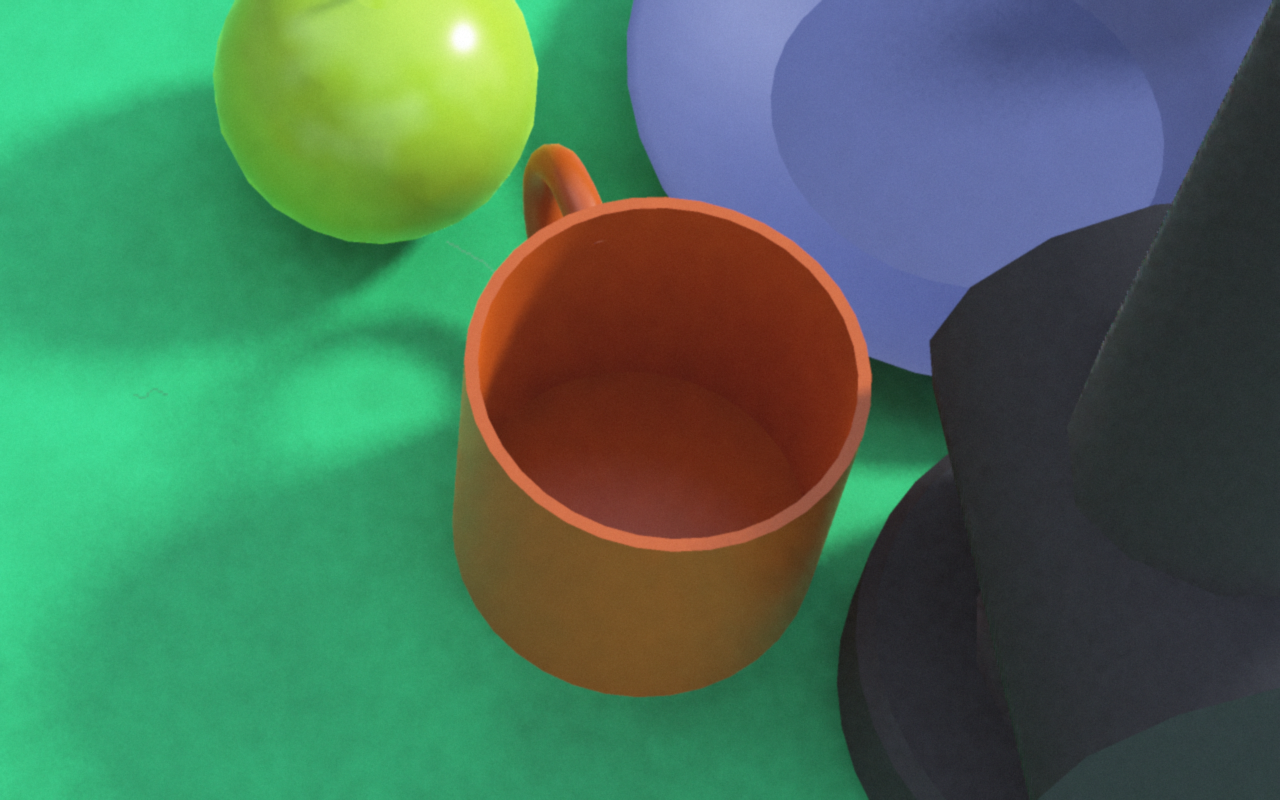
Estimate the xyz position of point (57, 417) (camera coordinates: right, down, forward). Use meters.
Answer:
(-0.146, 0.004, 0.648)

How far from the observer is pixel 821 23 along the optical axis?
72.8cm

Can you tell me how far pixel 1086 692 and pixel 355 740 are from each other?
18.9 centimetres

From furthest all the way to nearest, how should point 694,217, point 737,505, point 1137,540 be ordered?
point 737,505 → point 694,217 → point 1137,540

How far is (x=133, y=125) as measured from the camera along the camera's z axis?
2.274 feet

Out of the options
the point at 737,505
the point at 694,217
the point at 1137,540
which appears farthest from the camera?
the point at 737,505

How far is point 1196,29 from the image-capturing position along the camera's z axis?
0.73 metres

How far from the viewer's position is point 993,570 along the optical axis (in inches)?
21.37

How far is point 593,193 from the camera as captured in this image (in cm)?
61.2

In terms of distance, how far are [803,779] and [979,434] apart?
113 mm

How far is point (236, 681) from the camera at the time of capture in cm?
61.8

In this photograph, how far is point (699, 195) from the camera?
2.214ft

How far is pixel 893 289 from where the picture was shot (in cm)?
68.1

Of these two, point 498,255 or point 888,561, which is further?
point 498,255

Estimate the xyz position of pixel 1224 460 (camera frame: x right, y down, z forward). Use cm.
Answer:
(10.5, 1.1, 46.6)

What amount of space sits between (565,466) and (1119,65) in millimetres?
206

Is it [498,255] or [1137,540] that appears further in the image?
[498,255]

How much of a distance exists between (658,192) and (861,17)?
0.274 feet

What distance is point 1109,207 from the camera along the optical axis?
2.316 feet

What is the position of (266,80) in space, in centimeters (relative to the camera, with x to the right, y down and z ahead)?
(-9.1, -7.8, 62.8)

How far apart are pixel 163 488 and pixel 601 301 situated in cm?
11.8

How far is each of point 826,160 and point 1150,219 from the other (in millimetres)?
179
